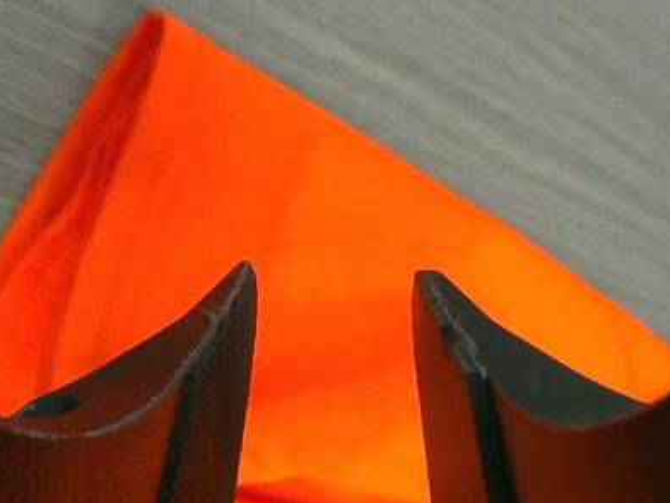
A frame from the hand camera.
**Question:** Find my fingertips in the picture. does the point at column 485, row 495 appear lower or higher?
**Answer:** In the picture, the point at column 485, row 495 appears lower than the fingertips.

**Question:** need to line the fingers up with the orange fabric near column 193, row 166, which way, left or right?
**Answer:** For the orange fabric near column 193, row 166, it's left.

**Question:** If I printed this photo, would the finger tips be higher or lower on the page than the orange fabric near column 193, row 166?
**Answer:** In the photo, the finger tips appear lower than the orange fabric near column 193, row 166.

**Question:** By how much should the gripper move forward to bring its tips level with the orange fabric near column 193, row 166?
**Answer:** Still 53 millimeters.

